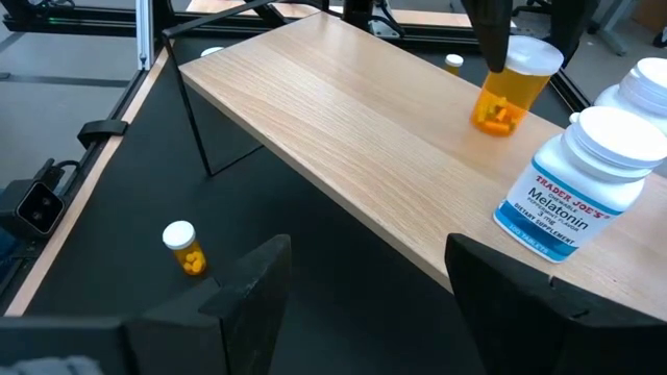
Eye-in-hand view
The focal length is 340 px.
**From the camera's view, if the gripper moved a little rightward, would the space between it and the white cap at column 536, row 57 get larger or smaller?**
Smaller

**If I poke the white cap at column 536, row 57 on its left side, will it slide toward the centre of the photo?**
No

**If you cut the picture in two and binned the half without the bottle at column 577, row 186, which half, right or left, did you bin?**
Left

